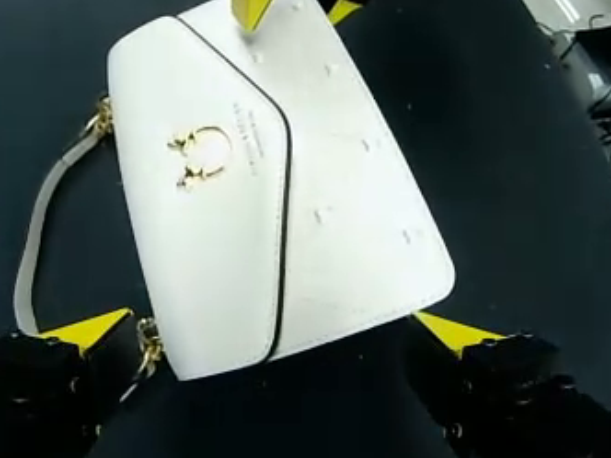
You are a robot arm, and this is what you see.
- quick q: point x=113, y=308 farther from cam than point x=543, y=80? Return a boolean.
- False
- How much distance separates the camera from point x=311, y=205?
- About 0.170 meters.
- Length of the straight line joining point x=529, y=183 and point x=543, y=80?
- About 0.096 meters.
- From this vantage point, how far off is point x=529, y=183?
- About 0.234 meters.
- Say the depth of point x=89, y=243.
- About 0.219 meters.
